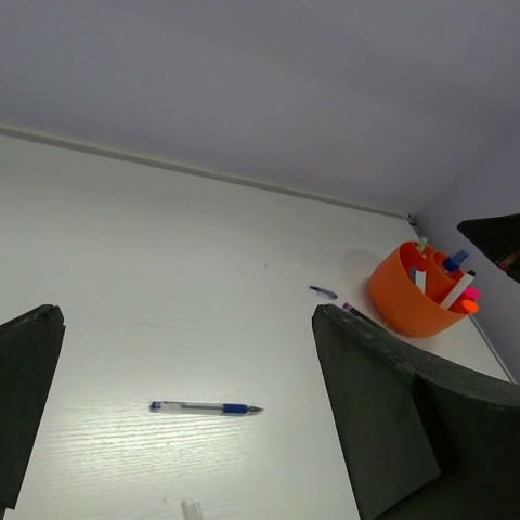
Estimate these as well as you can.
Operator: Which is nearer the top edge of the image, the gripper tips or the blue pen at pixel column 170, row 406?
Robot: The gripper tips
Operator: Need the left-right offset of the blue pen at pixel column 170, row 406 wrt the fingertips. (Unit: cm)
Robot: 3.0 cm to the left
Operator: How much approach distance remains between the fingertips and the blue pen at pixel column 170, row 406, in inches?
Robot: Approximately 3.5 in
